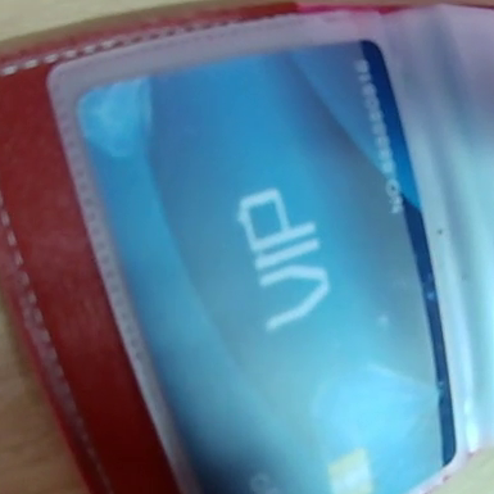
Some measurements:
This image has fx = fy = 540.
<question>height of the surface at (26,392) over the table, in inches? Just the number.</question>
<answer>0.0</answer>
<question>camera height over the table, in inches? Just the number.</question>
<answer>3.3</answer>
